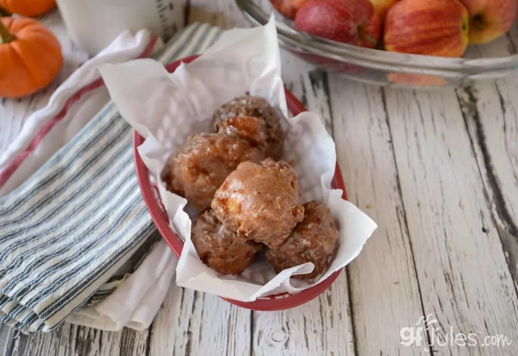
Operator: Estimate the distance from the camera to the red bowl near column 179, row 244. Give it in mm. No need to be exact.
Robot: roughly 501 millimetres
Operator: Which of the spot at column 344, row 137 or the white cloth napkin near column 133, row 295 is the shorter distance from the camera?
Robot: the white cloth napkin near column 133, row 295
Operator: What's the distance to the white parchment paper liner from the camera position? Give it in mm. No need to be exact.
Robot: roughly 579 millimetres
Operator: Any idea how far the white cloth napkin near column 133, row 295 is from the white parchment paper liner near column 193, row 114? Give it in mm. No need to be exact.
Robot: roughly 158 millimetres
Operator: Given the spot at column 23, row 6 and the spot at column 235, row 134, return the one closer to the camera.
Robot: the spot at column 235, row 134
